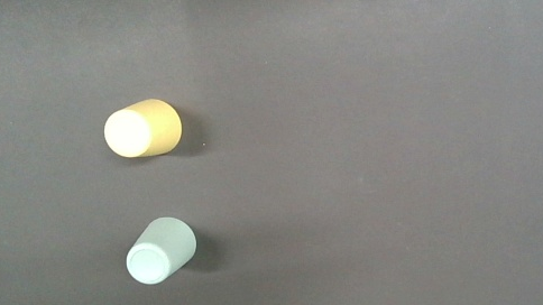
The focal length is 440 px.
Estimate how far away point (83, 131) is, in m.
0.60
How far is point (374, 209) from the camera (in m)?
0.62
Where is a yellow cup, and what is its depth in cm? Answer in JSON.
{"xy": [144, 129], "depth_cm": 51.0}
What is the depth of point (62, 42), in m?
0.57
